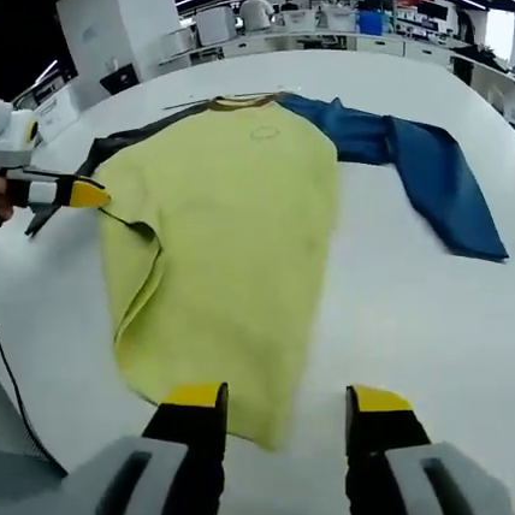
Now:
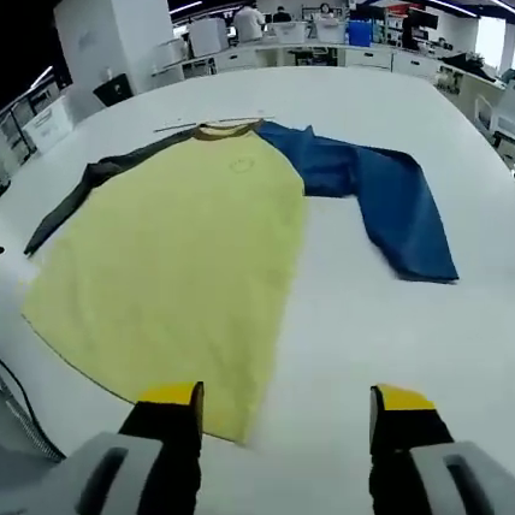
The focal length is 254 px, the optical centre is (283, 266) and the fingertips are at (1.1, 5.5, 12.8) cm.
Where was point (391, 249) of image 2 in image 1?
[438, 221]
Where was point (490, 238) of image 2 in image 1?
out of view
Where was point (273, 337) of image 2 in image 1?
[308, 320]
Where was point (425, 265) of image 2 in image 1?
[473, 240]
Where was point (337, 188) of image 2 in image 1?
[374, 156]
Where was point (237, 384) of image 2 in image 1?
[268, 376]
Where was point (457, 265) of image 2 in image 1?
[504, 242]
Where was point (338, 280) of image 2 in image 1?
[385, 253]
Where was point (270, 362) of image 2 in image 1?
[304, 349]
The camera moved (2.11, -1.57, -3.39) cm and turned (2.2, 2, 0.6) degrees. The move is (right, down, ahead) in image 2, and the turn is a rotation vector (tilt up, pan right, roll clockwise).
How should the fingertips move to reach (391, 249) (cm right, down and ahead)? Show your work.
In image 1: (438, 221)
Lens distortion: too large to triangulate
Depth ≈ 21.1 cm
Right of the camera ≈ 9.7 cm
Down from the camera ≈ -1.5 cm
Offset = (right, down, depth) - fingertips = (9.7, -1.5, 21.1) - (1.1, 5.5, 12.8) = (8.6, -7.0, 8.3) cm
Between the fingers? no
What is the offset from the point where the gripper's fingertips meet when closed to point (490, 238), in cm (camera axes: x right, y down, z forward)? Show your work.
In image 1: out of view, so can't triangulate
Depth ≈ 21.3 cm
Right of the camera ≈ 23.2 cm
Down from the camera ≈ -3.1 cm
Offset = (right, down, depth) - fingertips = (23.2, -3.1, 21.3) - (1.1, 5.5, 12.8) = (22.1, -8.6, 8.5) cm
Between the fingers? no
